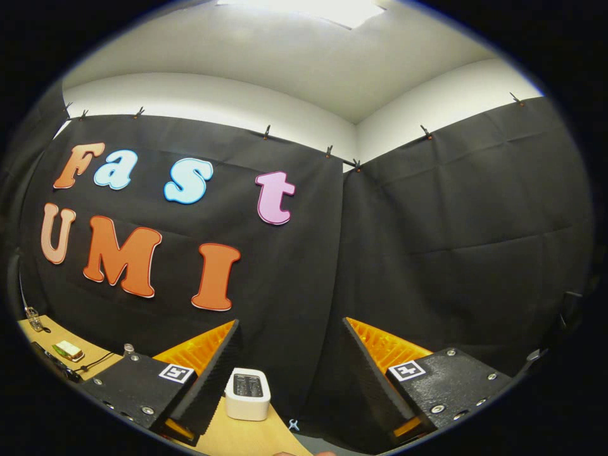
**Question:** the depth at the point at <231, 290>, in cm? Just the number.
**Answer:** 71.8

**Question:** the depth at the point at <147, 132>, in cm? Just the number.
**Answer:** 67.4

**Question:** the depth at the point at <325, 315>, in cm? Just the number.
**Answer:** 81.1

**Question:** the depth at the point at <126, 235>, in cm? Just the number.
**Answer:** 58.3

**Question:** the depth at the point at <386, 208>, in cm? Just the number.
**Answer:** 82.9

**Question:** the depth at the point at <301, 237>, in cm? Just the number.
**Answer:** 87.3

